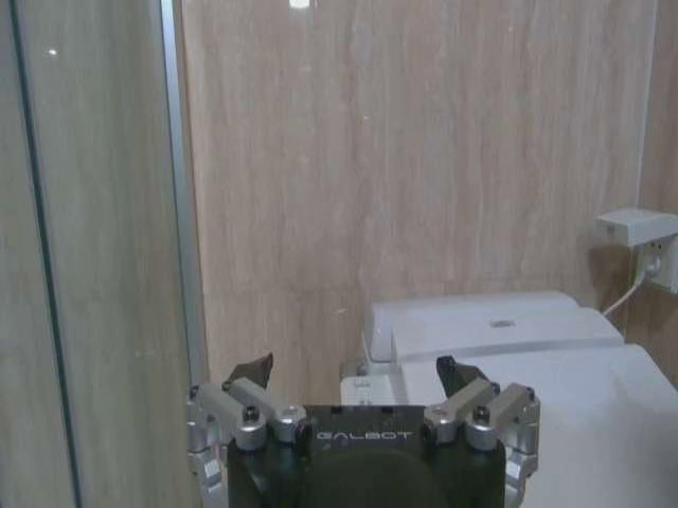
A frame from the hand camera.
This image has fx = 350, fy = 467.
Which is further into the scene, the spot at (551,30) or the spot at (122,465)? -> the spot at (551,30)
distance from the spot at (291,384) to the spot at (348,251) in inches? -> approx. 10.8 inches
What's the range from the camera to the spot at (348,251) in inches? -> approx. 31.1 inches
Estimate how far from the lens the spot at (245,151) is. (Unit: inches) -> approx. 29.4 inches
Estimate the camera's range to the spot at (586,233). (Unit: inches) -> approx. 32.5 inches
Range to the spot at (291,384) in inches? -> approx. 32.2 inches
